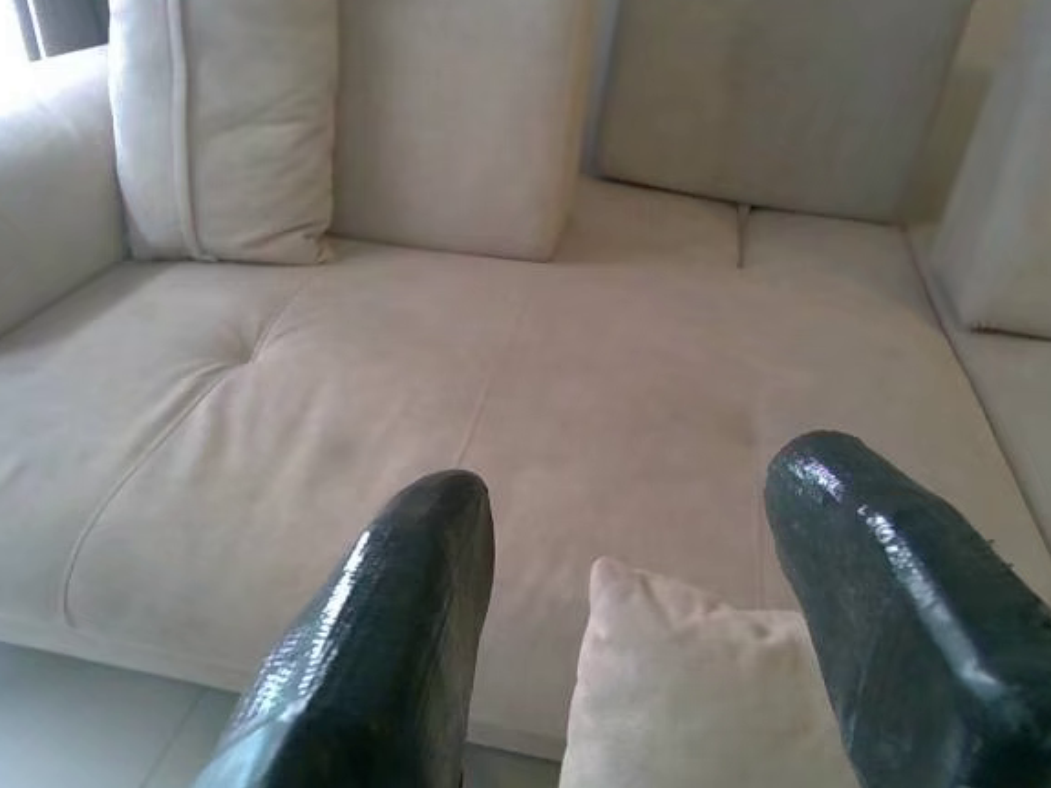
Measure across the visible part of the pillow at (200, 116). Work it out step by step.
Real size ≈ 25.2 cm
Opposite edges: (114, 116), (333, 116)
Size in pixels = 333 − 114 = 219 px
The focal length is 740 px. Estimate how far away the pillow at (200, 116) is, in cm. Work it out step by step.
Distance = focal length × real size ÷ size in pixels = 740 × 25.2 ÷ 219 = 85.2 cm
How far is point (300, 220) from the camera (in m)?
0.91
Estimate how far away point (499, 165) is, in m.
0.95
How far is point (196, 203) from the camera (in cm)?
87.5
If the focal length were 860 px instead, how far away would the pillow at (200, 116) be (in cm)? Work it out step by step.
Distance = focal length × real size ÷ size in pixels = 860 × 25.2 ÷ 219 = 99.0 cm
